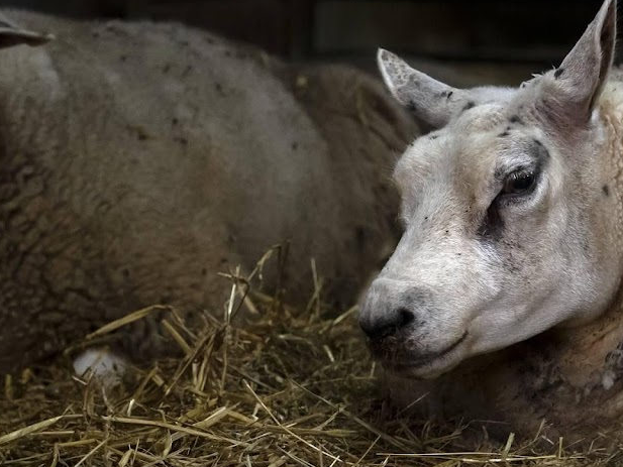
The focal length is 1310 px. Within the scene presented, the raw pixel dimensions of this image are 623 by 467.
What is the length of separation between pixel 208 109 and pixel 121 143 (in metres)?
0.46

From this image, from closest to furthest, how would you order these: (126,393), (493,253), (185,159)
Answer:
(493,253) < (126,393) < (185,159)

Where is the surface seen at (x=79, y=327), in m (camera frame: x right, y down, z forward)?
(-0.77, 0.31, 4.32)

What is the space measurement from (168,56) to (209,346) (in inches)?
67.6

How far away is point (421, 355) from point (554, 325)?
1.37 ft

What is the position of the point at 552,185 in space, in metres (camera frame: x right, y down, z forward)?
(0.56, -0.11, 3.08)

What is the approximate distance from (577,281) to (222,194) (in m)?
1.88

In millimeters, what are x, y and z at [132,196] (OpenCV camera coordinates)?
(-612, -128, 4479)

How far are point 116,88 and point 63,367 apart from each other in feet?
3.53

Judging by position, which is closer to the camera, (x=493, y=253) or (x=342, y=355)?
(x=493, y=253)

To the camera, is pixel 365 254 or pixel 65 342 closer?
pixel 65 342

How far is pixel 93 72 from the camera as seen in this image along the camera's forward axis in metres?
4.74

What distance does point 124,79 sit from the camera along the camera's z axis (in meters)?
4.79

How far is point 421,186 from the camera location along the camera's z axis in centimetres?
317

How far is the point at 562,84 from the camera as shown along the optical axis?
310 cm

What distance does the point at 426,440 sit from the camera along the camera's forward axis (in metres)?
3.30

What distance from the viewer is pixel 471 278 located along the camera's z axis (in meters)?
2.97

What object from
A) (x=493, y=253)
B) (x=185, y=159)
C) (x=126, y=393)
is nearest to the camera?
(x=493, y=253)

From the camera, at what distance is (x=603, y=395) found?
3234mm

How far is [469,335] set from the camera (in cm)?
299

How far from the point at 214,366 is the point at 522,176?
1.11m

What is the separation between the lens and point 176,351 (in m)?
4.24

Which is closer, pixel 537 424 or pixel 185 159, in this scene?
pixel 537 424
